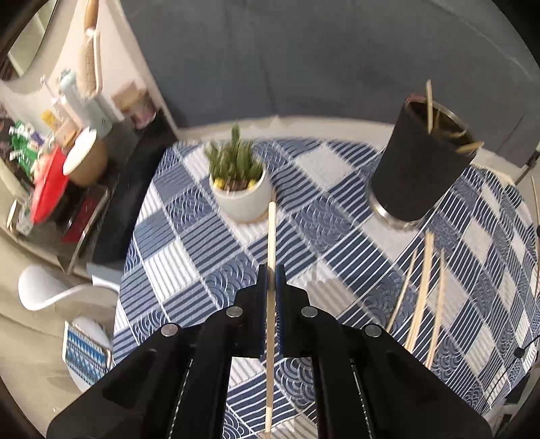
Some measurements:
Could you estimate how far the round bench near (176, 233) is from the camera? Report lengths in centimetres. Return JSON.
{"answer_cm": 30.0}
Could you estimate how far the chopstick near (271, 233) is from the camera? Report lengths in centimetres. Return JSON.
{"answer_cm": 13.5}
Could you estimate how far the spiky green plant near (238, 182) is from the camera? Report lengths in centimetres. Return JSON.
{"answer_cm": 24.3}
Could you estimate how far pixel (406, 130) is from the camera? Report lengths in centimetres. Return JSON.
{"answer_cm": 17.3}
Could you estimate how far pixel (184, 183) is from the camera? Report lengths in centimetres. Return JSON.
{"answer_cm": 34.4}
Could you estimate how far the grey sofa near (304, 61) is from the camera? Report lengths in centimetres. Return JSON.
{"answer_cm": 27.5}
